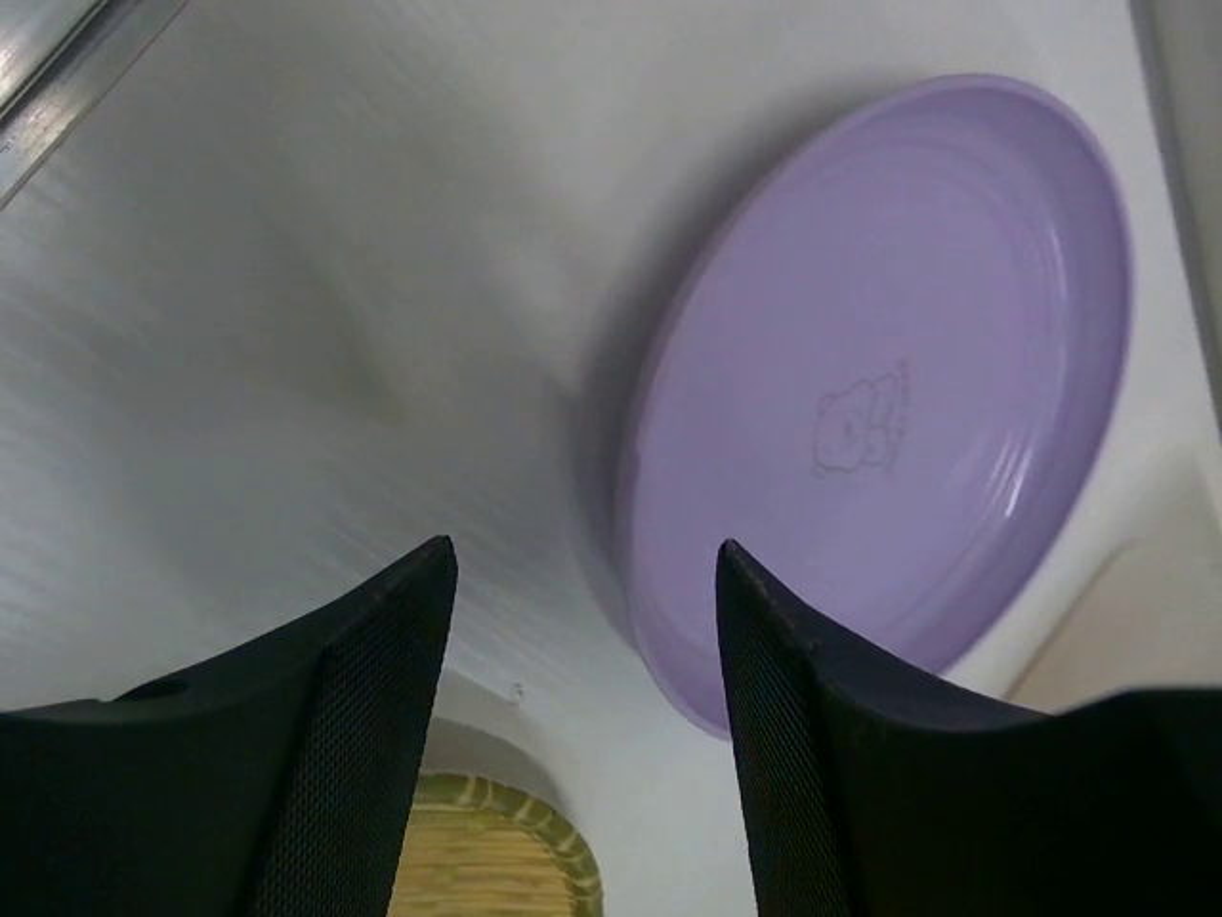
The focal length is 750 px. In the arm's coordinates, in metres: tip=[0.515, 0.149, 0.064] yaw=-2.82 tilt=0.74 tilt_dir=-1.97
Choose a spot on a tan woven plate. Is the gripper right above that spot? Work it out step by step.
Tan woven plate: pixel (489, 851)
Going straight down, the gripper lands at: (500, 483)
Offset right in the picture ≈ -0.012 m
Offset up in the picture ≈ -0.102 m
Picture right, in the arm's axes = (cos(yaw), sin(yaw)) = (cos(-2.82), sin(-2.82)) = (-0.949, -0.316)
Picture up, in the arm's axes = (-sin(yaw), cos(yaw)) = (0.316, -0.949)
Move = offset right × picture right + offset up × picture up = -0.012 × (-0.949, -0.316) + (-0.102) × (0.316, -0.949) = (-0.021, 0.101) m
New position = tip + move = (0.515, 0.149) + (-0.021, 0.101) = (0.494, 0.250) m
Length of the move = √((-0.021)² + 0.101²) = 0.103 m
Lined up (within 0.02 m)? 0.103 ≥ 0.02, so no
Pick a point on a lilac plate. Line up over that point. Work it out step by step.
Lilac plate: pixel (884, 373)
Going straight down, the gripper lands at: (500, 483)
Offset right in the picture ≈ 0.129 m
Offset up in the picture ≈ 0.013 m
Picture right, in the arm's axes = (cos(yaw), sin(yaw)) = (cos(-2.82), sin(-2.82)) = (-0.949, -0.316)
Picture up, in the arm's axes = (-sin(yaw), cos(yaw)) = (0.316, -0.949)
Move = offset right × picture right + offset up × picture up = 0.129 × (-0.949, -0.316) + 0.013 × (0.316, -0.949) = (-0.118, -0.053) m
New position = tip + move = (0.515, 0.149) + (-0.118, -0.053) = (0.397, 0.096) m
Length of the move = √((-0.118)² + (-0.053)²) = 0.129 m
Already lined up (within 0.02 m)? 0.129 ≥ 0.02, so no
